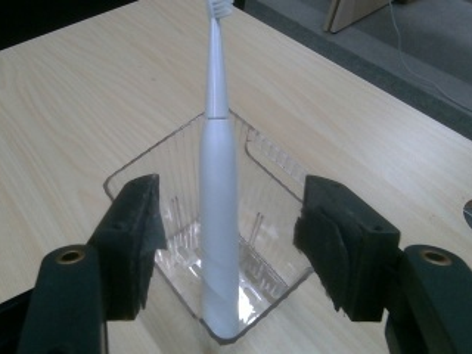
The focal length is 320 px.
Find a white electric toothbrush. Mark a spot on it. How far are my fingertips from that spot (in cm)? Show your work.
Where the fingertips would meet: pixel (226, 201), depth: about 11.2 cm
White electric toothbrush: pixel (217, 199), depth: about 19.1 cm
Ahead = object depth - fingertip depth = 19.1 - 11.2 = 7.9 cm
Right of the fingertips: about 0.1 cm
Down from the fingertips: about 0.5 cm
Distance = sqrt(ahead^2 + right^2 + down^2) = sqrt(7.9^2 + 0.1^2 + 0.5^2) = 7.9 cm
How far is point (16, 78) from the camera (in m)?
0.401
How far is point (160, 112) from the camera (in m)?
0.366
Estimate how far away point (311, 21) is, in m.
1.725
